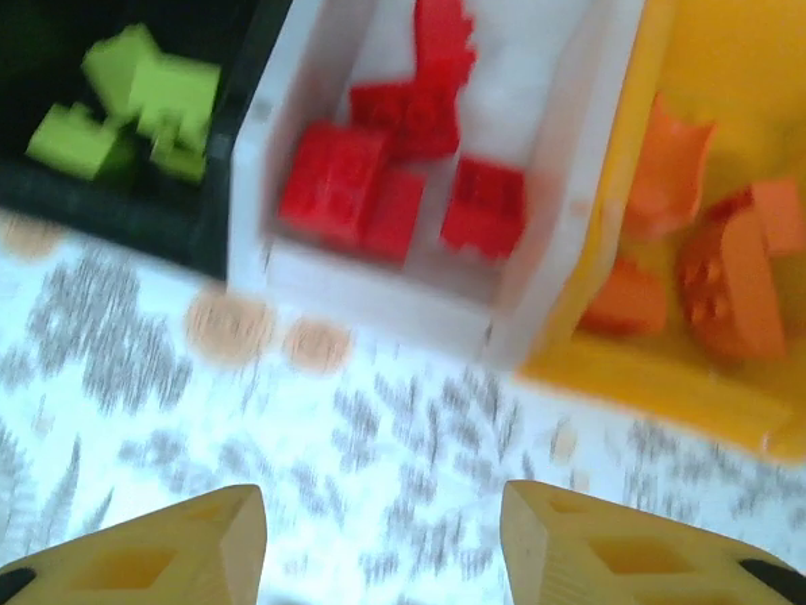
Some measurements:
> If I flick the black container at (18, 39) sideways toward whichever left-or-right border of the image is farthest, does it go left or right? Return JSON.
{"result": "right"}
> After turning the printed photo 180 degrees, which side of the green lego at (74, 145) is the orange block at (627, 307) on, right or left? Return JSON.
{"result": "left"}
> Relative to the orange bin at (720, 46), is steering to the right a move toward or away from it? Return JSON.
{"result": "toward"}
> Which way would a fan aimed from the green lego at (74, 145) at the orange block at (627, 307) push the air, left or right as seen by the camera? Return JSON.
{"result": "right"}
